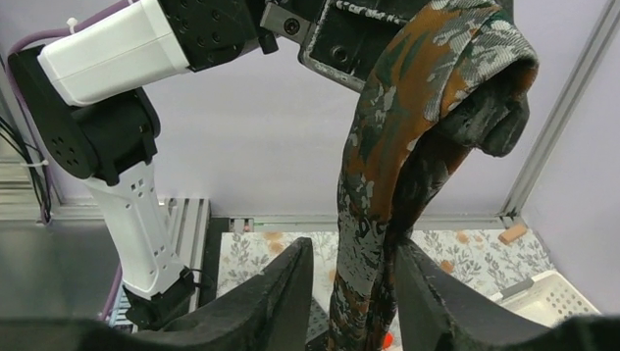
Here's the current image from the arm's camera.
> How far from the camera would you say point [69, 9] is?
0.671 meters
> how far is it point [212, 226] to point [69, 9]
0.446 meters
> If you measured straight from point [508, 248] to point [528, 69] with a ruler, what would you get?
0.919 meters
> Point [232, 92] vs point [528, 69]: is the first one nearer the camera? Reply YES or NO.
NO
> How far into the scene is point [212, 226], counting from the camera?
0.898 meters
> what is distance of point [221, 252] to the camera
0.834 meters
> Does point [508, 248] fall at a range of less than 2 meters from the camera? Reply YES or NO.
YES
